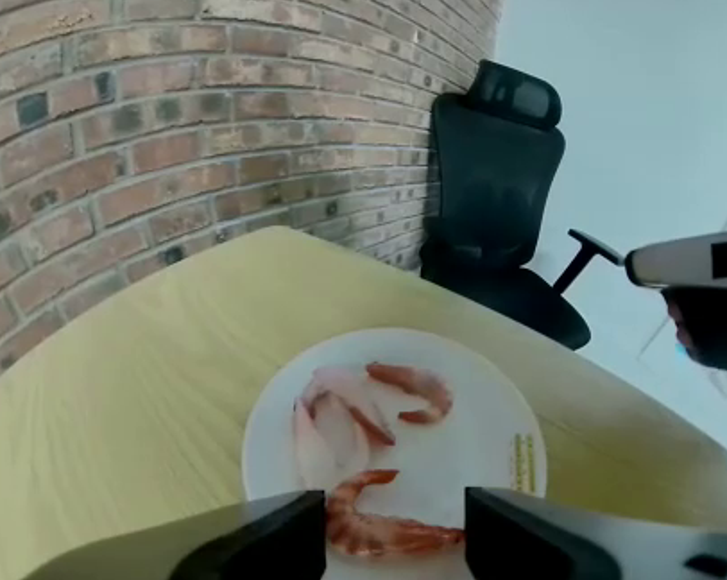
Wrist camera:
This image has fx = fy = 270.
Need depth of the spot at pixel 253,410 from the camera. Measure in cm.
12.7 cm
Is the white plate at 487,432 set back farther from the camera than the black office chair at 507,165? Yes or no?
no
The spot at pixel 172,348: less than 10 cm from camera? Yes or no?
no
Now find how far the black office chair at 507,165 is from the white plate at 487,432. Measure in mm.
1003 mm
